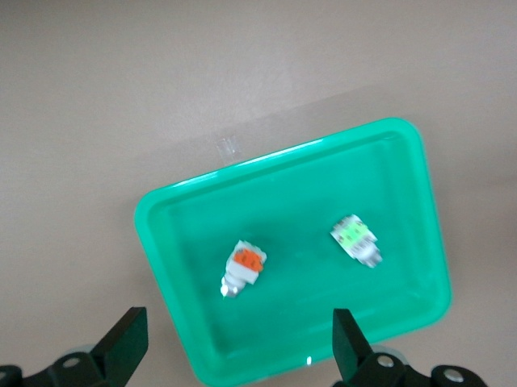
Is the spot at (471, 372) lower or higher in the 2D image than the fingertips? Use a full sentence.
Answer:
In the 2D image, the spot at (471, 372) appears lower than the fingertips.
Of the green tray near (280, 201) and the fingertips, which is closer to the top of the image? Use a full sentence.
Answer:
The green tray near (280, 201) is closer to the top edge than the fingertips.
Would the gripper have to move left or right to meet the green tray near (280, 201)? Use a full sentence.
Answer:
To bring the tool in line with the green tray, nudge it right.
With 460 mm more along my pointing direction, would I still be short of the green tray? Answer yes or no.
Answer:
no
